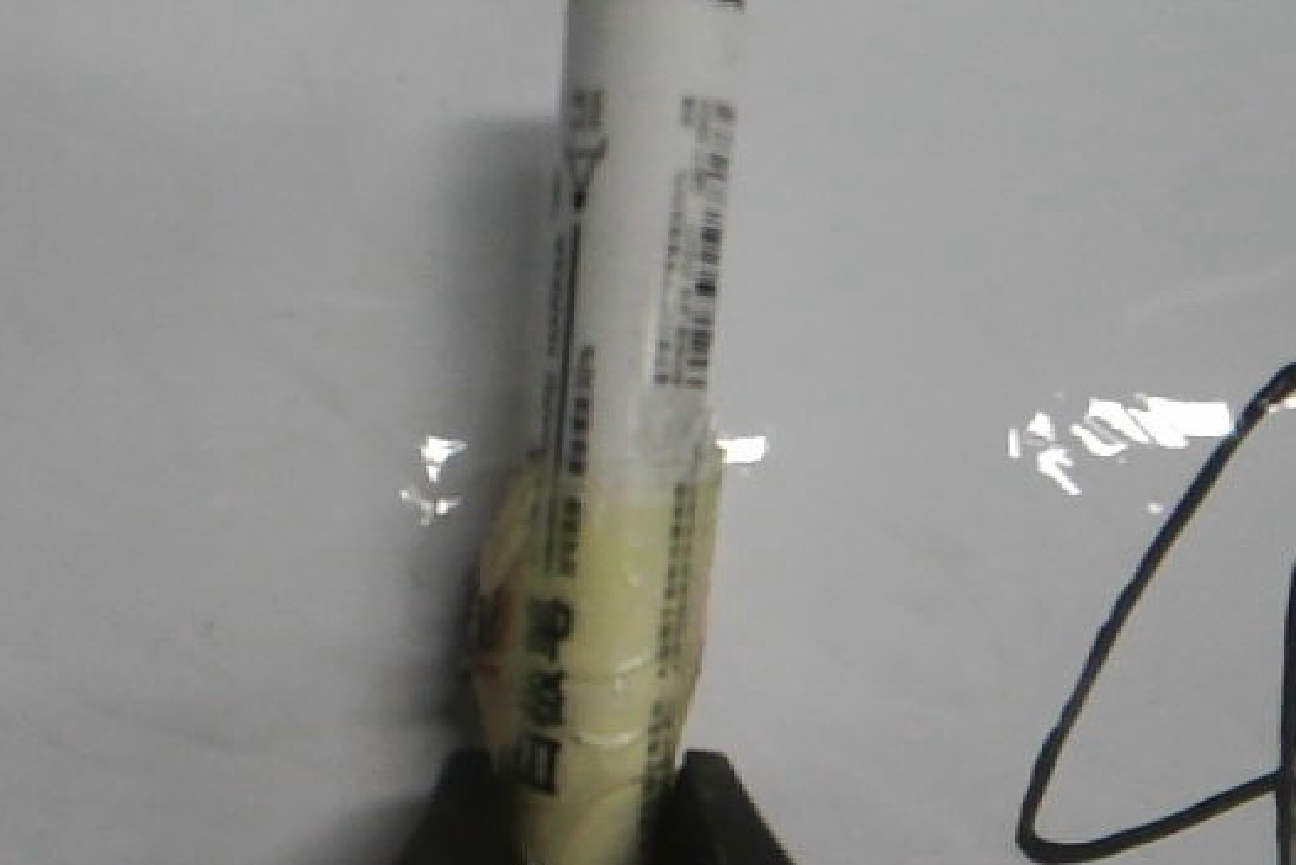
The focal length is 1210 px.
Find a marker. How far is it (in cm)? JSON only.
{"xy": [597, 553], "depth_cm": 9.9}
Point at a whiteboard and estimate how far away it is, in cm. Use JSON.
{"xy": [171, 232], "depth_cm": 12.7}
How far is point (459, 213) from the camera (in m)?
0.13
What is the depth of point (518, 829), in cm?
10.6
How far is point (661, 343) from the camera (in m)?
0.10
